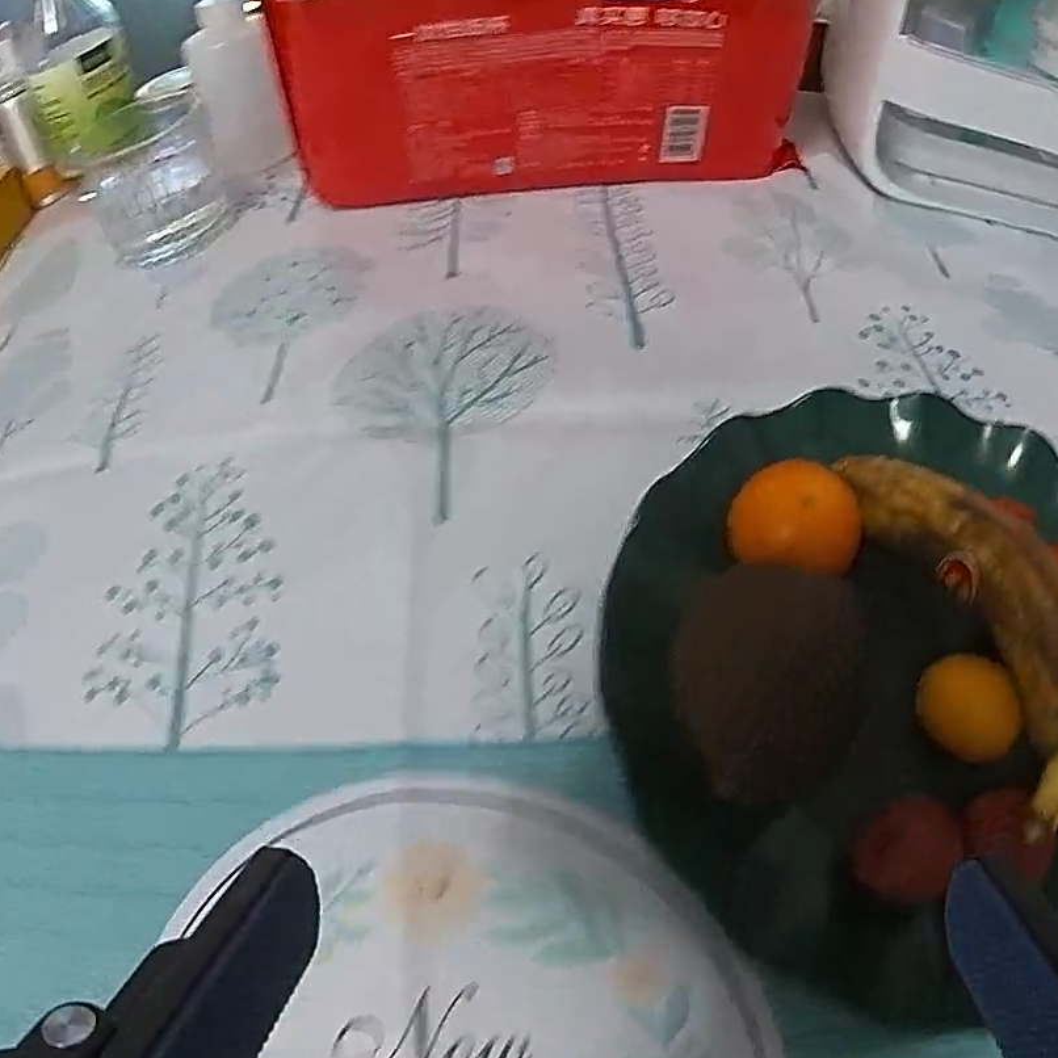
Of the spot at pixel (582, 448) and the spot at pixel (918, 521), the spot at pixel (582, 448) is lower.
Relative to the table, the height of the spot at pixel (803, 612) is 56 millimetres.
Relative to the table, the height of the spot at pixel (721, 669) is 51 millimetres.
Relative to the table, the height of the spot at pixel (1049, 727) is 52 millimetres.
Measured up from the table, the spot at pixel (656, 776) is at 24 millimetres.
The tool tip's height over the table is 114 millimetres.
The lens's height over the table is 246 millimetres.
